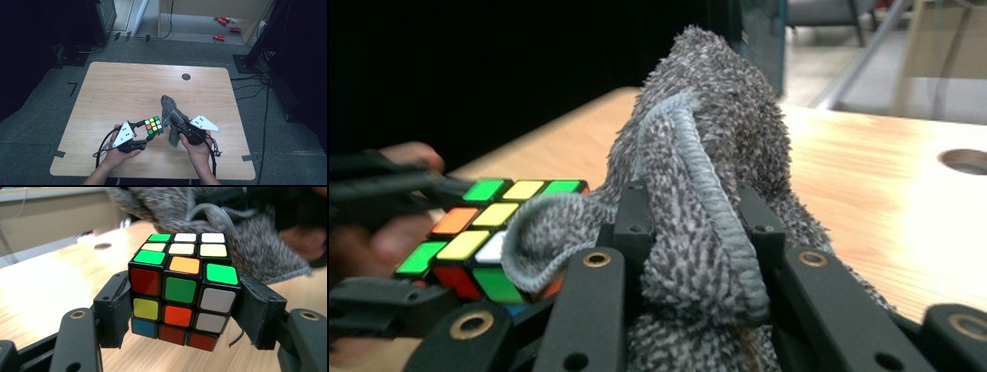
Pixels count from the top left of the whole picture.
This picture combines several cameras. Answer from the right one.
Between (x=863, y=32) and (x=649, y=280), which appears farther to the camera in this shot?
(x=863, y=32)

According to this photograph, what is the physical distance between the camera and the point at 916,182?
312 millimetres

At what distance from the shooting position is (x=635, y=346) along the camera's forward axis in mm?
68

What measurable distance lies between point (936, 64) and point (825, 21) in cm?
181.2

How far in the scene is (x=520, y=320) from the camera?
0.067 metres

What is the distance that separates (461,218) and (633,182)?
0.310 feet

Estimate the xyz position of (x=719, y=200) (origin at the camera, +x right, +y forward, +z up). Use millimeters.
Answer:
(15, 81, -4)

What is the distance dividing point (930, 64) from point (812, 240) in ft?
5.049

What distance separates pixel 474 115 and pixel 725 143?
96.0 cm

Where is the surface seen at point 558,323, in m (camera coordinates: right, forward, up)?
(-0.016, 0.054, -0.022)

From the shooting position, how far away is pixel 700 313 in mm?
71

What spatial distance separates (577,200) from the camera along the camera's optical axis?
11.3 centimetres

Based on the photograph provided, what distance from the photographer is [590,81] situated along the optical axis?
126.4 cm

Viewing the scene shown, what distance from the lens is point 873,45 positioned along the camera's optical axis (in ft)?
4.852

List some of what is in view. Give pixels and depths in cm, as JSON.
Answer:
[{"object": "grey fuzzy cloth", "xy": [701, 193], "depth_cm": 8.3}, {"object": "cube", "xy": [485, 233], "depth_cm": 13.9}]

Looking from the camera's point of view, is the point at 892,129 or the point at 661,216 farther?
the point at 892,129

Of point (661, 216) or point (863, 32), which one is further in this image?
point (863, 32)

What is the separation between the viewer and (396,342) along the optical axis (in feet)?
0.854
